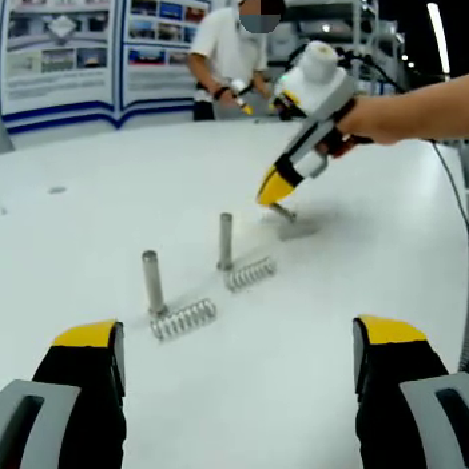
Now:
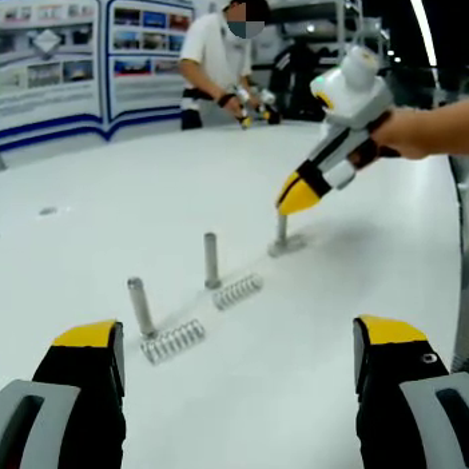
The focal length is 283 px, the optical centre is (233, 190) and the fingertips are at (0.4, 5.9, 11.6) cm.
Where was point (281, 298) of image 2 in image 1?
[293, 283]
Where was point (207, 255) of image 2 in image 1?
[222, 236]
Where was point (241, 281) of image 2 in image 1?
[254, 264]
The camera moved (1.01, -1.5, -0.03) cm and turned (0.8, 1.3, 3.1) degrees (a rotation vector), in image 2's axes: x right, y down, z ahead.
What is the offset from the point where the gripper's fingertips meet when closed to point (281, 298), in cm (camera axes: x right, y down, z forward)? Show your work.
Match in image 1: (293, 283)
Lens distortion: too large to triangulate
Estimated depth ≈ 25.5 cm
Right of the camera ≈ 4.6 cm
Down from the camera ≈ 10.4 cm
From the fingertips = (right, down, depth) − fingertips = (4.6, 10.4, 25.5) − (0.4, 5.9, 11.6) = (4.2, 4.5, 13.9) cm
Is that point where the fingertips would close? no
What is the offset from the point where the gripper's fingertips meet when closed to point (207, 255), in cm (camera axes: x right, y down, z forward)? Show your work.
Match in image 1: (222, 236)
Lens distortion: too large to triangulate
Estimated depth ≈ 25.8 cm
Right of the camera ≈ -2.4 cm
Down from the camera ≈ 6.1 cm
From the fingertips = (right, down, depth) − fingertips = (-2.4, 6.1, 25.8) − (0.4, 5.9, 11.6) = (-2.8, 0.2, 14.2) cm
Is that point where the fingertips would close? no
